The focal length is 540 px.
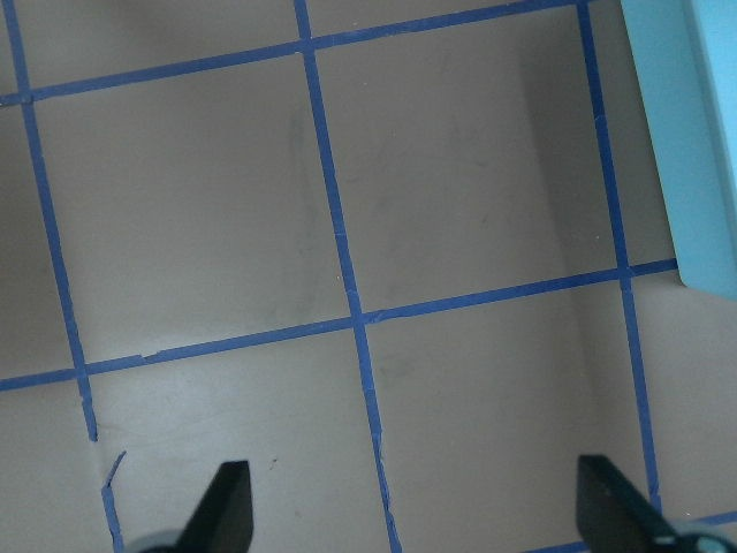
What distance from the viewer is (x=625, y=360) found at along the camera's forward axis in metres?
0.479

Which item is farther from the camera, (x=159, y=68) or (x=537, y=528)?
(x=537, y=528)

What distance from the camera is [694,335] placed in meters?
0.479

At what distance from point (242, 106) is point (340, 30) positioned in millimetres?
105

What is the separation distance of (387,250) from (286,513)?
0.830ft

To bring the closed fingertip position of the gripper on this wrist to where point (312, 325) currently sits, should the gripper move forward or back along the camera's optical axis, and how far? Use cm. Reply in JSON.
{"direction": "forward", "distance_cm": 31.1}

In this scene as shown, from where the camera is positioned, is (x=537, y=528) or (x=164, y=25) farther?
(x=537, y=528)

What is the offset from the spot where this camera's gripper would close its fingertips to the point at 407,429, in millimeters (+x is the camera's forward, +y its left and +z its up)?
(319, -21, -79)

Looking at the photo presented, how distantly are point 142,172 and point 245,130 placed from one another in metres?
0.096

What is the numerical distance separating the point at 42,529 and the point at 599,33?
65.9 centimetres

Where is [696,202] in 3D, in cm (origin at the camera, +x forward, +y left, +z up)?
(41.5, -25.3, 5.8)

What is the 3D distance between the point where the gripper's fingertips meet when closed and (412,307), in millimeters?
314

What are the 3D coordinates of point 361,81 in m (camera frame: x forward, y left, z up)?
(0.458, 0.008, 0.167)

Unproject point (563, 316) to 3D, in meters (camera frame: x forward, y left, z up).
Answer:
(0.475, -0.171, -0.035)

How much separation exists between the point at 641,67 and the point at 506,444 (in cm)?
34.0

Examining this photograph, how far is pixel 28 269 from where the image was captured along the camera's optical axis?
46.3 cm

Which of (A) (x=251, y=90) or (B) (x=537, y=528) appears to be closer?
(A) (x=251, y=90)

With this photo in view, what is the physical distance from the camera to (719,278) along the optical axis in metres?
0.416

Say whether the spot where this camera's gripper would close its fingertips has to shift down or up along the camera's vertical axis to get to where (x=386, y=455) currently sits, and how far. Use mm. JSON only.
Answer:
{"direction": "down", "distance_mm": 103}

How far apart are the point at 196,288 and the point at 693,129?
1.352ft

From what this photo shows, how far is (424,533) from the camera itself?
0.486 meters

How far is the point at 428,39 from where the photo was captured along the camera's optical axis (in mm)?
457

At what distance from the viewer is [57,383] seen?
0.470 meters

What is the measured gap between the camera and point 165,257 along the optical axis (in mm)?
465

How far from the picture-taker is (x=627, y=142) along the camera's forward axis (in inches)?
18.36
